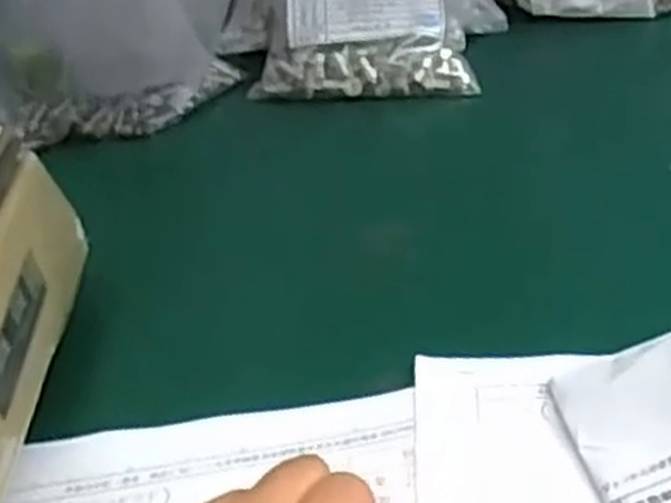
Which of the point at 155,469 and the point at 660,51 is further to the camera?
the point at 660,51

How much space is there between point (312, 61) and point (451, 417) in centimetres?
28.6

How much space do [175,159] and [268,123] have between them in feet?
0.202

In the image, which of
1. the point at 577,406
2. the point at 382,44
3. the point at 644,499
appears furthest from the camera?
the point at 382,44

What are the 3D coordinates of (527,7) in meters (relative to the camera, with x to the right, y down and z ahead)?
(0.128, -0.162, 0.664)

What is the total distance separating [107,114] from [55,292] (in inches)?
7.53

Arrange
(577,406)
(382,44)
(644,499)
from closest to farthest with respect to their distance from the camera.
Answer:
(644,499) < (577,406) < (382,44)

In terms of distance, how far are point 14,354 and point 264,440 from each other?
106 mm

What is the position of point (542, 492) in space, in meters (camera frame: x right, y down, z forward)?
(0.080, 0.094, 0.384)

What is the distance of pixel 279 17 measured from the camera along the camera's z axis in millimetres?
637

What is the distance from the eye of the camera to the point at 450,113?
63.3 cm

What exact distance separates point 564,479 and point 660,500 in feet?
0.124

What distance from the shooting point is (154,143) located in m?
0.619

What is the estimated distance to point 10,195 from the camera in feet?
1.379

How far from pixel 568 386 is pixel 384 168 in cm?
25.1

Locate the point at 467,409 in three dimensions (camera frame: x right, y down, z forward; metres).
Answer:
(0.056, 0.067, 0.421)

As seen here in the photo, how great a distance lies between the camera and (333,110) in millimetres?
629

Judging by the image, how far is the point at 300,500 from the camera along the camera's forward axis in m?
0.303

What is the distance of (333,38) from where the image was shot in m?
0.622

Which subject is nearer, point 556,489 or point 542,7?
point 556,489

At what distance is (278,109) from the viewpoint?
0.632 m

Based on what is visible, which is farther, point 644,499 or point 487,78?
point 487,78

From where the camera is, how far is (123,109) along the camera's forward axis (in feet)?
2.041
